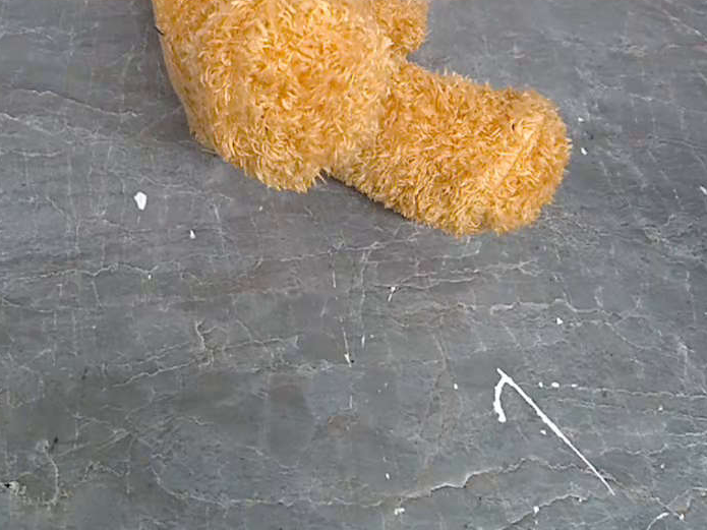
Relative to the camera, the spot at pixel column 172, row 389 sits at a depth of 30 cm.
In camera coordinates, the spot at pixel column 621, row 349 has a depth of 37 cm.
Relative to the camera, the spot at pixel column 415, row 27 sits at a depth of 41 cm.
